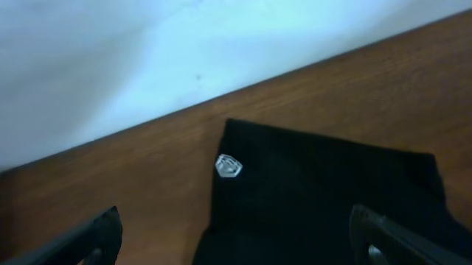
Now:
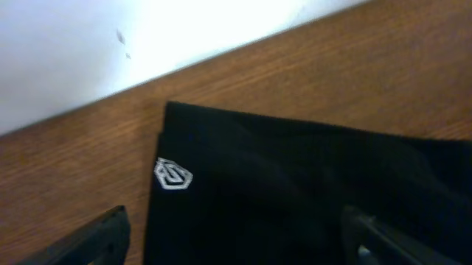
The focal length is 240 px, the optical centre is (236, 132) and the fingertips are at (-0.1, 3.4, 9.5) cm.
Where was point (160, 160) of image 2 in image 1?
[221, 155]
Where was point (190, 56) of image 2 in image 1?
[238, 84]
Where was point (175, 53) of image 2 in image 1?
[229, 83]
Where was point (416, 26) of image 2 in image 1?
[407, 66]
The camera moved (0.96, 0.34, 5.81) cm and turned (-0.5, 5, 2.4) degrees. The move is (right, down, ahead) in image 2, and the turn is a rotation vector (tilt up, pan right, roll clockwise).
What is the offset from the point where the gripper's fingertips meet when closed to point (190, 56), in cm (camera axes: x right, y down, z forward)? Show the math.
In image 1: (238, 84)
Lens distortion: small
Without the rotation = (238, 84) rotated by (0.5, -5, -2.4) degrees = (215, 82)
Shift in y = 82 - 56 = 26 px
Pixels from centre = 82 - 132 = -50 px
Depth = (focal length · move down - pixels from centre · move ahead) / shift = (240 · 0.34 - (-50) · 5.81) / 26 = (81.6 - (-290.5)) / 26 = 372.1 / 26 = 14.3 cm
Right of the camera = (x - centre x) · depth / focal length = (190 - 236) · 14.3 / 240 = -2.7 cm
Down from the camera = (y - centre y) · depth / focal length = (56 - 132) · 14.3 / 240 = -4.5 cm
Offset = (right, down, depth) - fingertips = (-2.7, -4.5, 14.3) - (-0.1, 3.4, 9.5) = (-2.6, -7.9, 4.8) cm
Would the fingertips close on that exact spot? no
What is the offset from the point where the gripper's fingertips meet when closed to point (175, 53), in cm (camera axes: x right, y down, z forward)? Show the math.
In image 1: (229, 83)
Lens distortion: small
Without the rotation = (229, 83) rotated by (0.5, -5, -2.4) degrees = (206, 81)
Shift in x = 206 - 175 = 31 px
Pixels from centre = 206 - 236 = -30 px
Depth = (focal length · move right - pixels from centre · move ahead) / shift = (240 · 0.96 - (-30) · 5.81) / 31 = (230.4 - (-174.3)) / 31 = 404.7 / 31 = 13.1 cm
Right of the camera = (x - centre x) · depth / focal length = (175 - 236) · 13.1 / 240 = -3.3 cm
Down from the camera = (y - centre y) · depth / focal length = (53 - 132) · 13.1 / 240 = -4.3 cm
Offset = (right, down, depth) - fingertips = (-3.3, -4.3, 13.1) - (-0.1, 3.4, 9.5) = (-3.2, -7.7, 3.6) cm
Would the fingertips close on that exact spot? no
